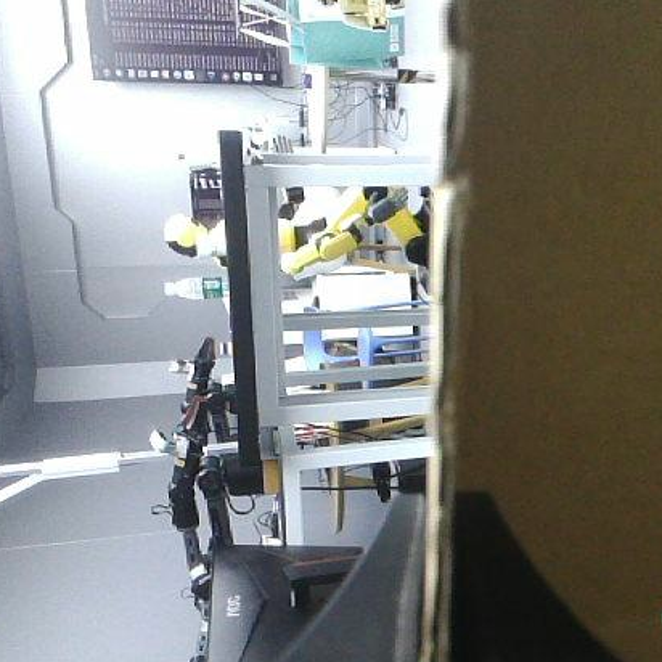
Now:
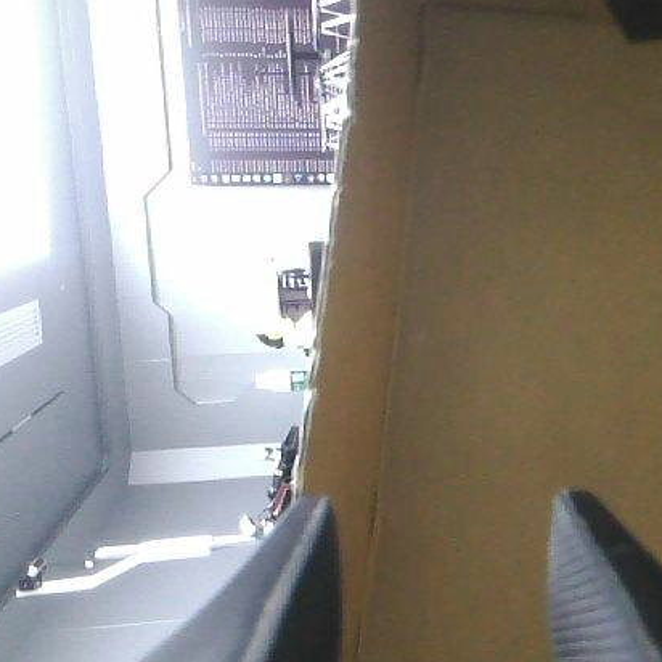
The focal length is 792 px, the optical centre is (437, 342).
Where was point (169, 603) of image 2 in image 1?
[81, 521]
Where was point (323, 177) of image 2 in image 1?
[239, 76]
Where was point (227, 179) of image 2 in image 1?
[133, 74]
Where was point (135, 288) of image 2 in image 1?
[34, 192]
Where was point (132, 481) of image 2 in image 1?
[38, 399]
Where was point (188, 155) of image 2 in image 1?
[89, 46]
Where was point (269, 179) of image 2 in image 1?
[179, 75]
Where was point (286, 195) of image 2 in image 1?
[198, 93]
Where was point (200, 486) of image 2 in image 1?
[112, 403]
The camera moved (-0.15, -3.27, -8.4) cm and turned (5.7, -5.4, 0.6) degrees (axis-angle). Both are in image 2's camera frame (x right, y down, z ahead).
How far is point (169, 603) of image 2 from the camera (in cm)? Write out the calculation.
In image 1: (81, 521)
Lens distortion: small
With the camera's turn undone = (81, 521) rotated by (-5.7, 5.4, -0.6) degrees = (161, 601)
Shift in x = 161 - 169 = -8 px, too small to triangulate
Depth by eye ~ 421.0 cm
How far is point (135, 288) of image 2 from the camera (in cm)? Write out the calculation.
In image 1: (34, 192)
Lens distortion: small
With the camera's turn undone = (34, 192) rotated by (-5.7, 5.4, -0.6) degrees = (127, 281)
Shift in x = 127 - 135 = -8 px, too small to triangulate
Depth by eye ~ 514.9 cm
